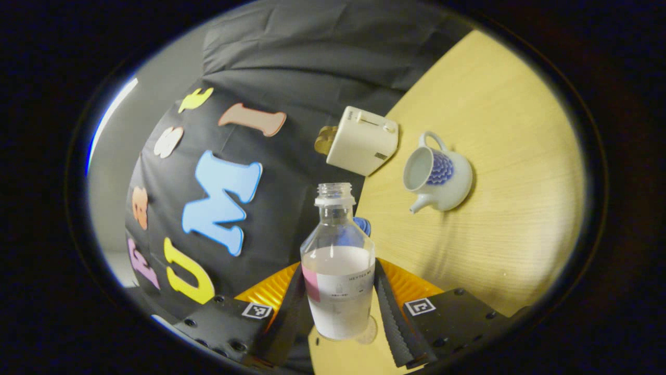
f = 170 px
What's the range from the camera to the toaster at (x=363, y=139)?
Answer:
36.4 centimeters.
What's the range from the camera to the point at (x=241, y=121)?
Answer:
58.5 centimeters.
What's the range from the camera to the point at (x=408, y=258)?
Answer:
23.5 centimeters.
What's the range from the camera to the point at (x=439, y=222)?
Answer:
19.9 centimeters.
